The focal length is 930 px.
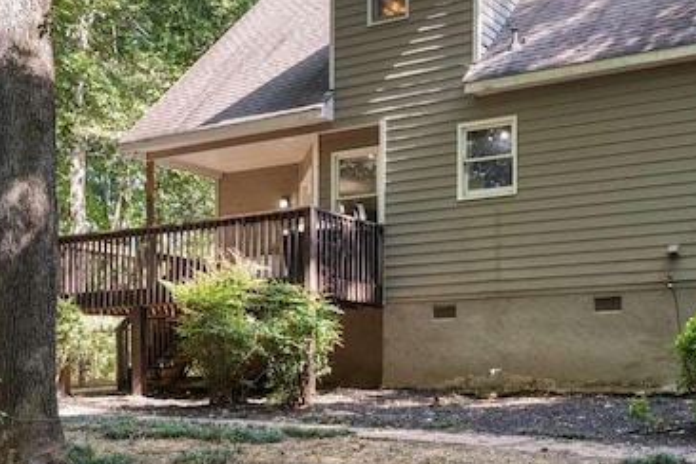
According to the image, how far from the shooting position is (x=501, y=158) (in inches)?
442

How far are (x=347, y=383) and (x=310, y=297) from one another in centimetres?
307

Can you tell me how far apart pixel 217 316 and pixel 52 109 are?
378 cm

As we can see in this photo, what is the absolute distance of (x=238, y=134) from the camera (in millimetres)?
12854

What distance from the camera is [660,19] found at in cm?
1016

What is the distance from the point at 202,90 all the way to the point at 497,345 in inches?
251

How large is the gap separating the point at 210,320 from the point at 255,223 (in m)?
2.25

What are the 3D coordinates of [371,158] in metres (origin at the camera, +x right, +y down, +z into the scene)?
(0.33, -0.99, 12.51)

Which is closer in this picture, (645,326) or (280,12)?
(645,326)

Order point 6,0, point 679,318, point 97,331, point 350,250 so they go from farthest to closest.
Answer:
point 97,331 > point 350,250 > point 679,318 > point 6,0

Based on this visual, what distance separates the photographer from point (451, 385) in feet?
37.0

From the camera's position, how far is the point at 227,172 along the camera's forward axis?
15.2m

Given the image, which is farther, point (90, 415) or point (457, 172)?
point (457, 172)

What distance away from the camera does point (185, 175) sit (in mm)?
25200

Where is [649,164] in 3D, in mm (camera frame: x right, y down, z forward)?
(3371, -756, 10090)

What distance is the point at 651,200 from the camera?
32.9 feet

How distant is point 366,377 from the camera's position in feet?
41.1

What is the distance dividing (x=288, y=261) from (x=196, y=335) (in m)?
1.85

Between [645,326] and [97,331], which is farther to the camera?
[97,331]

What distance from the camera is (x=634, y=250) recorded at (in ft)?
33.1

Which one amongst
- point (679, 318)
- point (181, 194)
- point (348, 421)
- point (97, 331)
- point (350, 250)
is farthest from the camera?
point (181, 194)

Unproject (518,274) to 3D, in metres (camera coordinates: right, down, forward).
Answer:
(2.03, 0.51, 10.93)

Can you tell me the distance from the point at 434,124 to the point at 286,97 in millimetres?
2429
